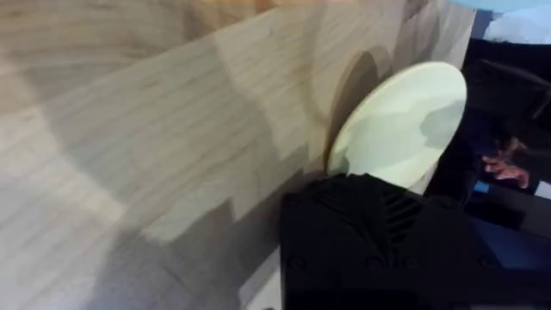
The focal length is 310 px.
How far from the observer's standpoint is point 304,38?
0.134 m

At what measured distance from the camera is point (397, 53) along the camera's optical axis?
0.240 meters

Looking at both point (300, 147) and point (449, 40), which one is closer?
point (300, 147)

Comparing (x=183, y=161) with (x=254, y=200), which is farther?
(x=254, y=200)

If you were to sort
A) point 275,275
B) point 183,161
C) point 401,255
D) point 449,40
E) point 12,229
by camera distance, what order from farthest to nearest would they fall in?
point 449,40 → point 275,275 → point 401,255 → point 183,161 → point 12,229

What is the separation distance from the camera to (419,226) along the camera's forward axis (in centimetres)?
14.7

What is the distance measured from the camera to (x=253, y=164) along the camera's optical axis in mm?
131

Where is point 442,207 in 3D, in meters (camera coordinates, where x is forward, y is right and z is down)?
(0.158, 0.085, 0.025)

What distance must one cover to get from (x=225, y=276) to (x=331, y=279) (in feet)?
0.155

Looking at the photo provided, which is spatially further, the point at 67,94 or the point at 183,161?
the point at 183,161

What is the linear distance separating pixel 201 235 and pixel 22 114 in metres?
0.071

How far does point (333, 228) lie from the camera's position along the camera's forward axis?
0.142 meters

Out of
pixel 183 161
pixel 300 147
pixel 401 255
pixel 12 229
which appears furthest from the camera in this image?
pixel 300 147

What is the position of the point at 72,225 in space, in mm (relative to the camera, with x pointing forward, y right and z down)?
(77, -49, 17)

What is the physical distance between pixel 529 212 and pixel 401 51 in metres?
2.384

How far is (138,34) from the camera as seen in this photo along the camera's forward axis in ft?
0.251

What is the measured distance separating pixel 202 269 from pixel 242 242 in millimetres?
23

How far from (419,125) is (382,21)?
7.0 centimetres

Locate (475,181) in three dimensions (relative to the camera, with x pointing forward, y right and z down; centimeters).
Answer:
(116.0, 75.0, 8.5)

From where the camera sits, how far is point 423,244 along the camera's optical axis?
137 mm

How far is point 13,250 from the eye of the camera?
0.069 m

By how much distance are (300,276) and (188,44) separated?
9.4cm

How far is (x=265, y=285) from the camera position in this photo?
174 mm
